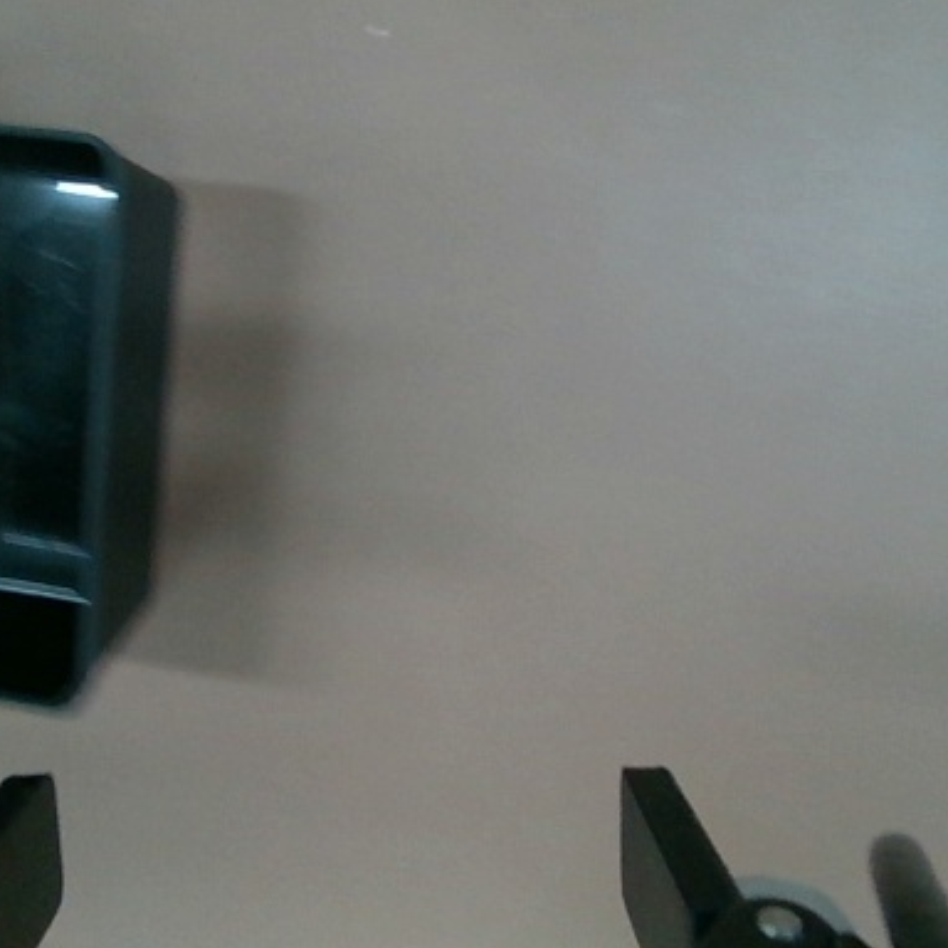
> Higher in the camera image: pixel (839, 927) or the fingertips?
The fingertips.
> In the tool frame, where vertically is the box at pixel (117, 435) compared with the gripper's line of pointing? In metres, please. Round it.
0.03 m up.
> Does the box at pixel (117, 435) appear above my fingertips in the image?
Yes.
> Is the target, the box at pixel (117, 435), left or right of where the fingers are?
Left.
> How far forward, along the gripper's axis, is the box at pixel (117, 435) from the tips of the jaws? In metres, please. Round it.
~0.24 m.
